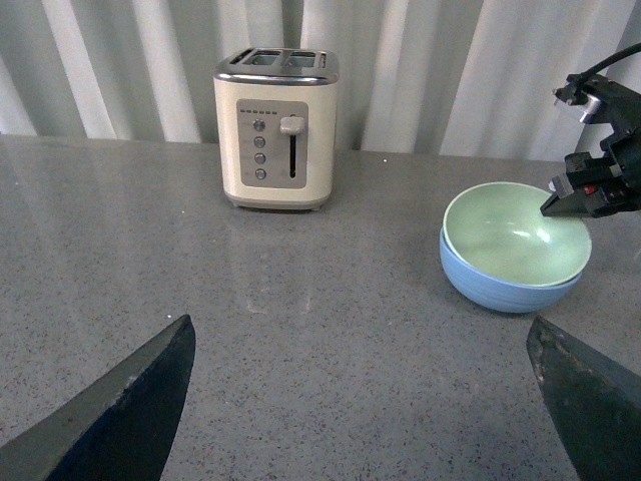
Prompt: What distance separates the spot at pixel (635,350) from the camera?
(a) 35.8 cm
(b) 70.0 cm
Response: (a)

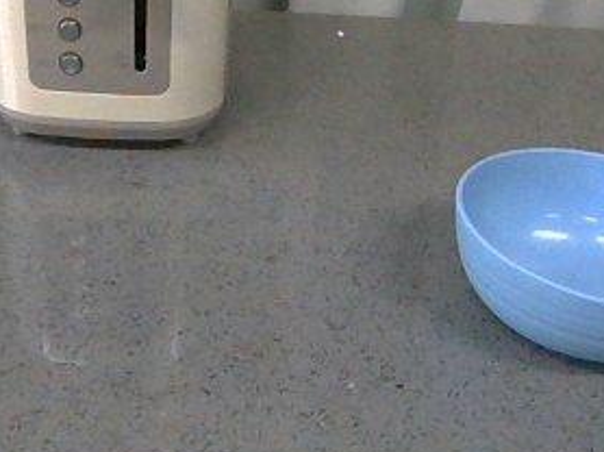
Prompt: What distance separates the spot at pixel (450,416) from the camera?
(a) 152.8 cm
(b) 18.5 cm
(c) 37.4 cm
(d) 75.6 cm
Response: (c)

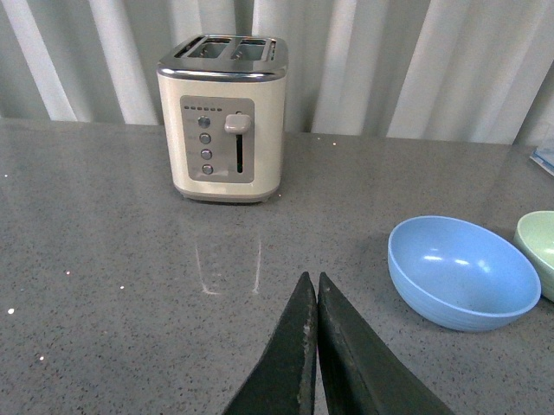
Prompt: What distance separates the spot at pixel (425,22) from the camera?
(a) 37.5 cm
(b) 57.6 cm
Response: (b)

